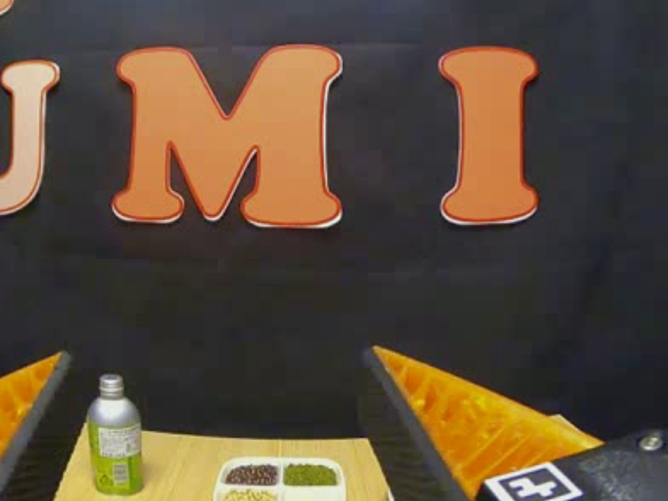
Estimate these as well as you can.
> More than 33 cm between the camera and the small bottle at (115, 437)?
yes
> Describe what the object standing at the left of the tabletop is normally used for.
It is a bottle, normally used for holding liquid.
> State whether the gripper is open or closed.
It is open.
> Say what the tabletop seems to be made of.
It seems to be made of light-coloured wood.
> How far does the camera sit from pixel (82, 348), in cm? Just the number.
92.0
